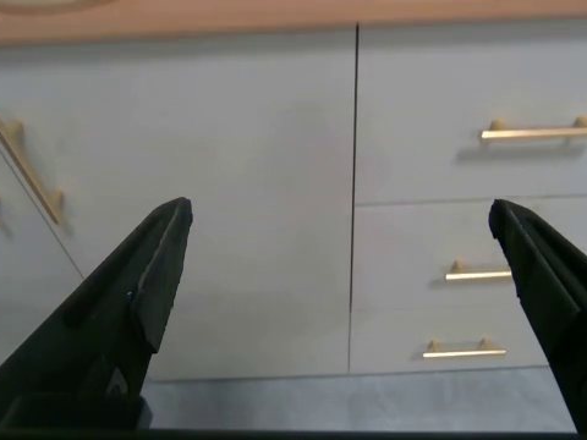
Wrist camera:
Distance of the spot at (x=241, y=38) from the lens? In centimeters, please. 36.3 cm
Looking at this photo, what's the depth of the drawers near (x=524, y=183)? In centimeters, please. 47.8 cm
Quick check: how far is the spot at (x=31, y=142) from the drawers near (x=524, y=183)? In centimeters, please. 57.2 cm
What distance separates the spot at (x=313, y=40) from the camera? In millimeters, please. 363 mm
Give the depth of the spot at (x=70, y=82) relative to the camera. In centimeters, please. 39.7 cm
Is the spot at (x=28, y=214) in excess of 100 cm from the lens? no
